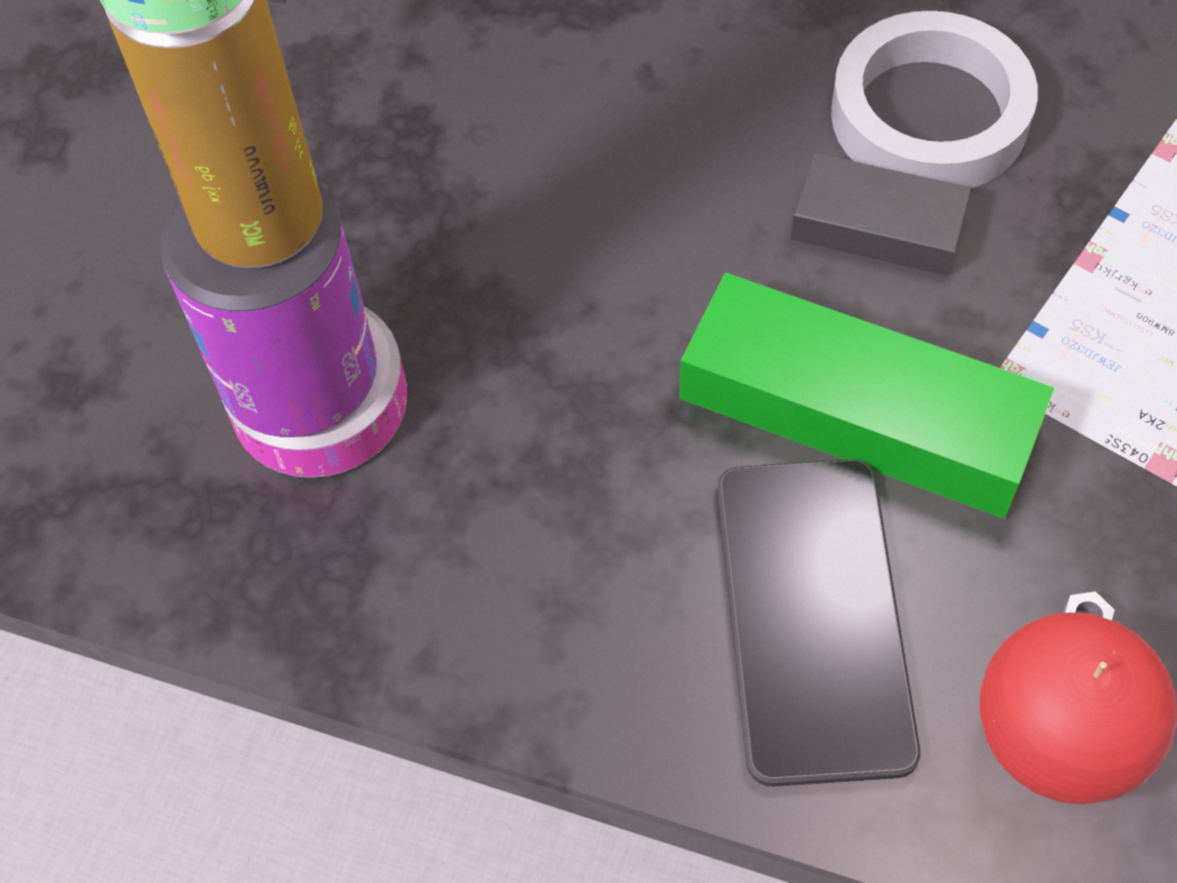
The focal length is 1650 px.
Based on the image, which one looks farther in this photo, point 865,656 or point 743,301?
point 743,301

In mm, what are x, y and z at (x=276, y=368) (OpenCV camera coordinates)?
(-132, -31, 697)

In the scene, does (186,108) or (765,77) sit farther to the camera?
(765,77)

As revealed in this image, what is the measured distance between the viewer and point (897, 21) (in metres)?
0.88

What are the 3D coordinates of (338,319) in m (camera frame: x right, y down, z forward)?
(-0.105, -0.051, 0.697)

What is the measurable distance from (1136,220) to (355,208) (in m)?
0.40

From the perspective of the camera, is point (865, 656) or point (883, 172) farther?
point (883, 172)

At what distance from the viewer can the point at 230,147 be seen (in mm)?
596

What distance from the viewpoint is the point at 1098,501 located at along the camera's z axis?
76.1cm

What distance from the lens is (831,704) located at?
708 mm

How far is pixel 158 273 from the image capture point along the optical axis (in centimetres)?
84.3

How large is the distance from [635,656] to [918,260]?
0.25m

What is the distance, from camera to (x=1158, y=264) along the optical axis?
825 millimetres

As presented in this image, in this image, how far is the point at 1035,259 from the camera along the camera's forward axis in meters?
0.83

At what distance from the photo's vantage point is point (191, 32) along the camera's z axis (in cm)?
54.9

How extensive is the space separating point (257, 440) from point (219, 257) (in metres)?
0.12

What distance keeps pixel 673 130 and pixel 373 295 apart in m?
0.18
